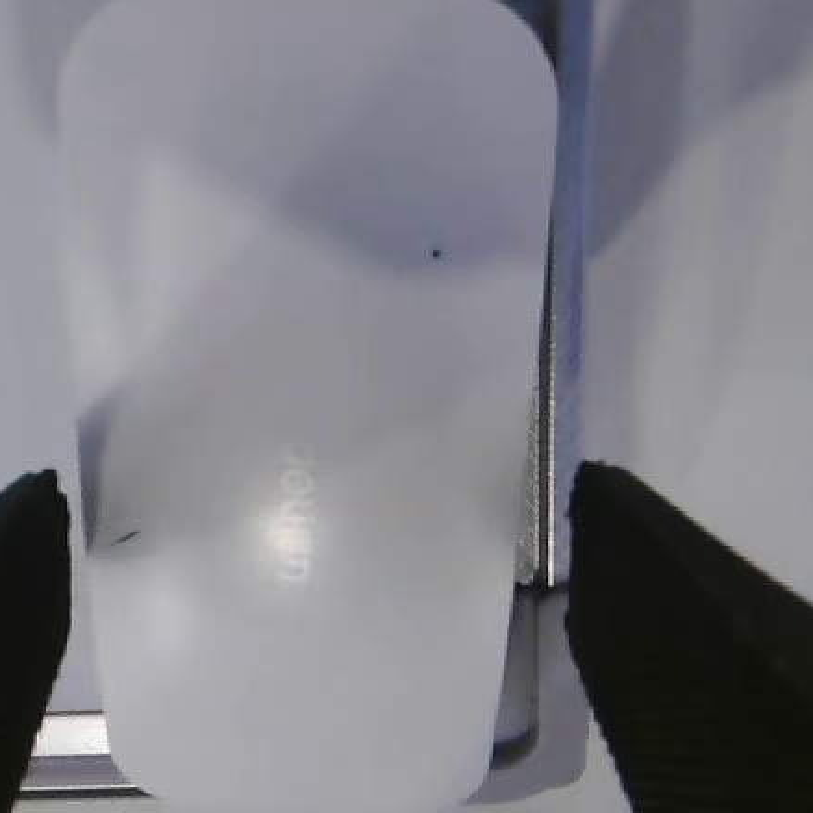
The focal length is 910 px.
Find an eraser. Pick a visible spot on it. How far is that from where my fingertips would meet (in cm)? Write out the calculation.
Where the fingertips would meet: pixel (314, 524), depth ≈ 12.1 cm
Eraser: pixel (310, 349), depth ≈ 11.7 cm
Ahead = object depth − fingertip depth = 11.7 − 12.1 = -0.4 cm
Right of the fingertips ≈ 0.0 cm
Down from the fingertips ≈ -2.4 cm
Total distance = √(ahead² + right² + down²) = √((-0.4)² + 0.0² + (-2.4)²) = 2.4 cm
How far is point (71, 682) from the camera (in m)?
0.18
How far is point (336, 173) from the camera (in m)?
0.11
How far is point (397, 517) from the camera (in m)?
0.12
